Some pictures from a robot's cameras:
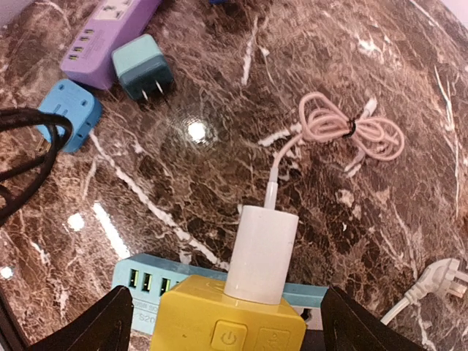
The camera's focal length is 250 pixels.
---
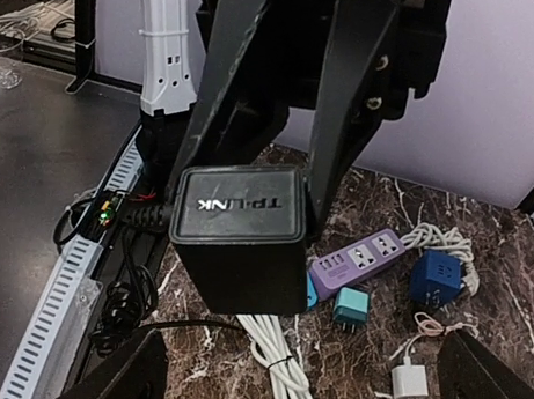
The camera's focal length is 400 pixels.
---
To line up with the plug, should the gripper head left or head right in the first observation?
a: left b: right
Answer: a
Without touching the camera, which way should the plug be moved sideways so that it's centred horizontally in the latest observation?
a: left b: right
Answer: a
